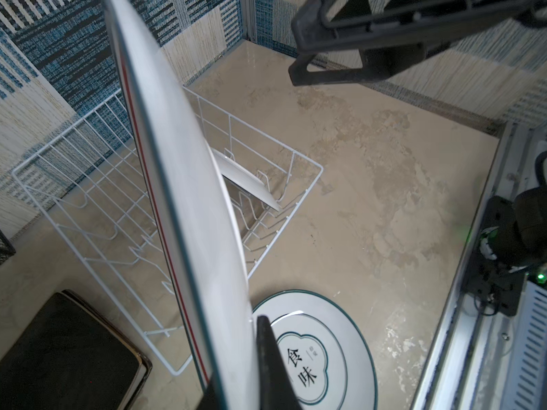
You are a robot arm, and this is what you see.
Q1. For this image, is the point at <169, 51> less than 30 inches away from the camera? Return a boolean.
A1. True

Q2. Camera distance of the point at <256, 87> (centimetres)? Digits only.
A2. 62.3

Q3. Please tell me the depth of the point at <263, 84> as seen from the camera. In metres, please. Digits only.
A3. 0.629

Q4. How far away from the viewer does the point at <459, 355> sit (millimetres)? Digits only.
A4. 380

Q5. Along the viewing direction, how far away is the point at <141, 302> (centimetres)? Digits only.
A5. 38.2

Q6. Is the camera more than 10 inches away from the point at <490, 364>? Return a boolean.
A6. True

